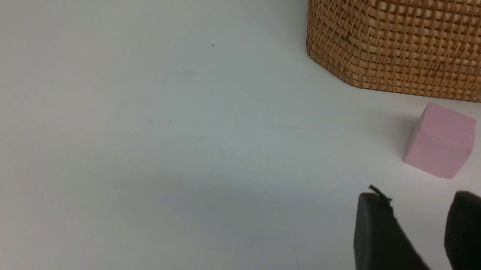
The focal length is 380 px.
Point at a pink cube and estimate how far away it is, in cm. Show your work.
Pixel: (441, 139)
Opposite edges: (430, 173), (453, 111)
Apparent span = √((453 - 430)² + (173 - 111)²) = 66 px
Real span ≈ 4.6 cm
Distance = focal length · real span / apparent span = 380 · 4.6 / 66 = 26.5 cm
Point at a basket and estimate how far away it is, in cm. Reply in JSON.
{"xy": [421, 32], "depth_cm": 28.5}
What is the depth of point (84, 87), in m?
0.280
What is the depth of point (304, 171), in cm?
25.4
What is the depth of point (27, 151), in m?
0.235
